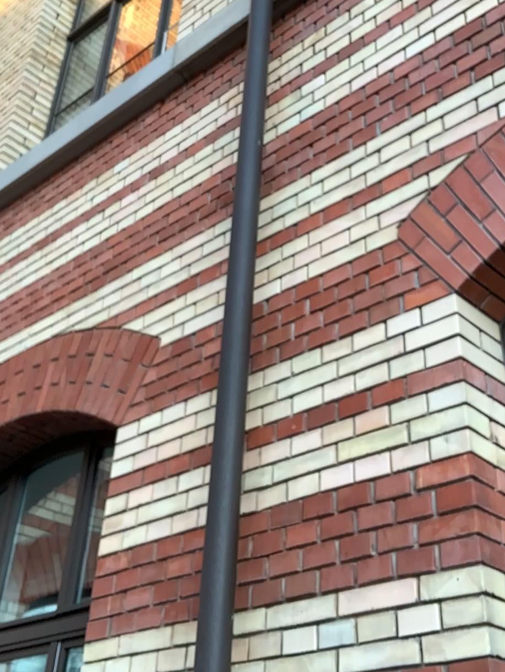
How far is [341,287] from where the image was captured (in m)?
2.91

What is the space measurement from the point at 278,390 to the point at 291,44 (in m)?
1.60

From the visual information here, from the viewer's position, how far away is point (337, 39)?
350cm

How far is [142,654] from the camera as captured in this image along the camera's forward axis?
2862 mm

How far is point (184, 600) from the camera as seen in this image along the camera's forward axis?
9.27 ft

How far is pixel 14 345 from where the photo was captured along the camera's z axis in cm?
446

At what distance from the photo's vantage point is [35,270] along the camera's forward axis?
4.73 metres

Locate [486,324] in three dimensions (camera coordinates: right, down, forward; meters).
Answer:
(0.69, -0.03, 2.60)

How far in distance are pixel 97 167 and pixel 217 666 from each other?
2815 mm

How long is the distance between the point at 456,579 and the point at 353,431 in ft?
1.81

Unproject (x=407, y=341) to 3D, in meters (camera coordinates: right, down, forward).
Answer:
(0.45, 0.01, 2.59)

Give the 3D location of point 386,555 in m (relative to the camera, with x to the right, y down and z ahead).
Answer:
(0.35, 0.57, 2.36)

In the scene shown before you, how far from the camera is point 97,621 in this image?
3.11 m

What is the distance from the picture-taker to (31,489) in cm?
483

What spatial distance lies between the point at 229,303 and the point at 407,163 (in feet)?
2.65

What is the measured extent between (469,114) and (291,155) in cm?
79

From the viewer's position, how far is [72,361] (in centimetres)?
397

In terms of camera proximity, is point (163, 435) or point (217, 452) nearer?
point (217, 452)

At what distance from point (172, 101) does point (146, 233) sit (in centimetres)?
78
